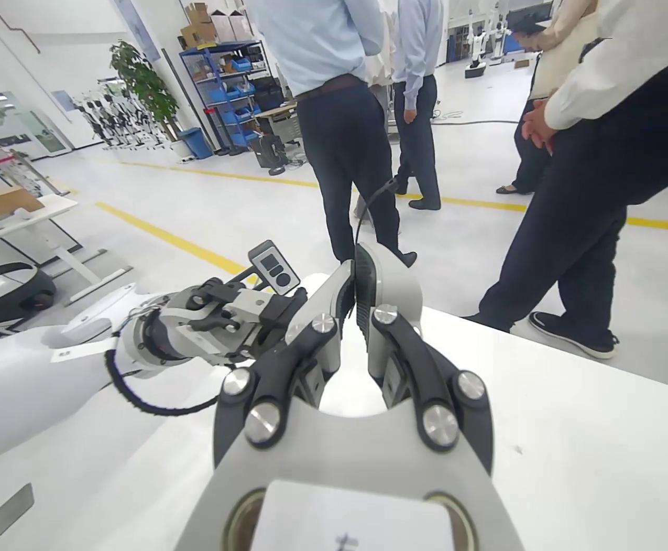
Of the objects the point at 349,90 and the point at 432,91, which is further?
the point at 432,91

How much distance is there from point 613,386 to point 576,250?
42.7 cm

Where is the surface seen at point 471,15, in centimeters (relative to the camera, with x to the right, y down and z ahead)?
(284.8, -539.0, 419.3)

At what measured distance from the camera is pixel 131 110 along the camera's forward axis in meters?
5.193

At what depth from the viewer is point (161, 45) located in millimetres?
3707

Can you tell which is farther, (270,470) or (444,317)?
(444,317)

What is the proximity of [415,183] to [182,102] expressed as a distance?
15.296ft

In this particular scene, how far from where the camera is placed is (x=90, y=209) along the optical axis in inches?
140.92

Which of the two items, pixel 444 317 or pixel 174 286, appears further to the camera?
pixel 174 286

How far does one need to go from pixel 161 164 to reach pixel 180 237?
364.7cm

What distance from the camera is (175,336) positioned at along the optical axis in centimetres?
21.7

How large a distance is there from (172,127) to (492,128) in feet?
18.089

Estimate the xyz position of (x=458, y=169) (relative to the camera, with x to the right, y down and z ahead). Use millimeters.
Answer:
(1408, -1199, 2413)

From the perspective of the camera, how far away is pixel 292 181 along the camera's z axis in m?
3.129

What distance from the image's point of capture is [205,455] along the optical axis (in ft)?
1.362

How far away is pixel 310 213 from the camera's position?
236.5cm

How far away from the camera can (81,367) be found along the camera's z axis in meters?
0.213

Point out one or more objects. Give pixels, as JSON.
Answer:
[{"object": "zip tie", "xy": [358, 229]}]
